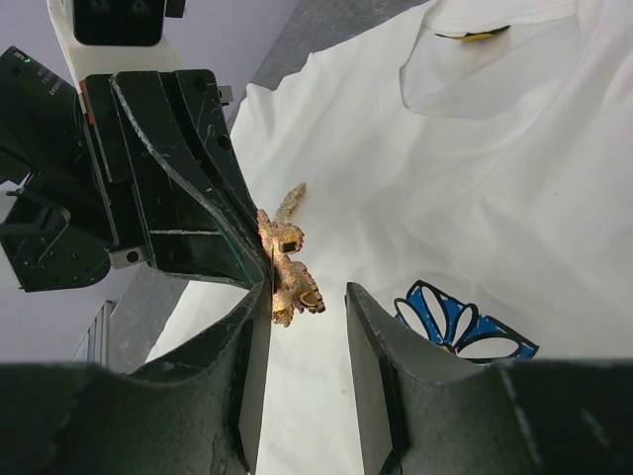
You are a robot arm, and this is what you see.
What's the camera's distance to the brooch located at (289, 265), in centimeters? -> I'd say 14.9 cm.
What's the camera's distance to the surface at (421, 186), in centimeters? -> I'd say 25.8 cm.
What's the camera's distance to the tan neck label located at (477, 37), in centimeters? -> I'd say 26.6 cm.
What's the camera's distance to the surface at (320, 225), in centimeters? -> I'd say 32.7 cm.
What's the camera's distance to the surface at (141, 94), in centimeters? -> I'd say 17.9 cm.
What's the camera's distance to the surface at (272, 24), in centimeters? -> I'd say 65.9 cm.
